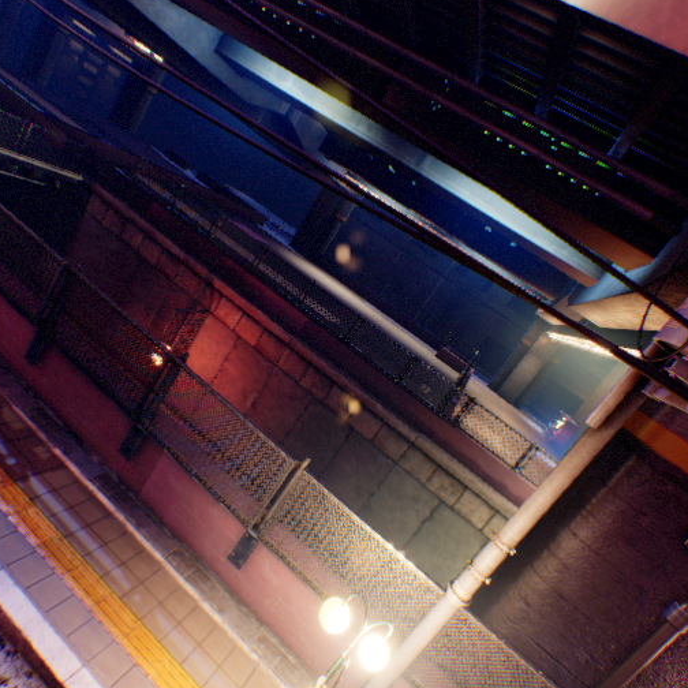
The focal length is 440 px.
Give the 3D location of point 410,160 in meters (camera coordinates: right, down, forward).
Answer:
(2.44, -6.72, 15.90)

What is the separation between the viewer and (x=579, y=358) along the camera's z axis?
142ft

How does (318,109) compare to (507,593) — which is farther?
(318,109)

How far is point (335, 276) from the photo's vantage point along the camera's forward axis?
40.0 metres

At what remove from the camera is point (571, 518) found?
20.1ft

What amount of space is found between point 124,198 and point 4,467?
1728 centimetres

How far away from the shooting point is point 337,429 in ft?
55.3

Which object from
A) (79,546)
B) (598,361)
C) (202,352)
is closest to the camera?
(79,546)

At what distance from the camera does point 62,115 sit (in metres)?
30.7

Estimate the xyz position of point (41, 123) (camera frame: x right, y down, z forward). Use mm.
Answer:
(-14701, -10752, 21415)

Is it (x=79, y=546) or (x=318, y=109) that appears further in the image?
(x=318, y=109)

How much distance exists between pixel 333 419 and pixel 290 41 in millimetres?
12185

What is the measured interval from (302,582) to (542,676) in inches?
113

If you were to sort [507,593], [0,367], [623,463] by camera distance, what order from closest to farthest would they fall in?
[623,463] < [507,593] < [0,367]

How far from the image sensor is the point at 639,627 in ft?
18.9

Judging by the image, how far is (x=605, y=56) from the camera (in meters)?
7.22

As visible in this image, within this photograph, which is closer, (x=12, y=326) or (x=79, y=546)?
(x=79, y=546)

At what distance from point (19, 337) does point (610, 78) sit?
35.9 ft

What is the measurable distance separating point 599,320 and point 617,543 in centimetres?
1108

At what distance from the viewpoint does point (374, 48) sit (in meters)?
10.7

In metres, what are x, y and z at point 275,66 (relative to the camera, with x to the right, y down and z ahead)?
(-2.74, -11.16, 17.50)

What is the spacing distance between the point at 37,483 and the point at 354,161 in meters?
26.5

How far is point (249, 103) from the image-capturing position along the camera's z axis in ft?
71.0
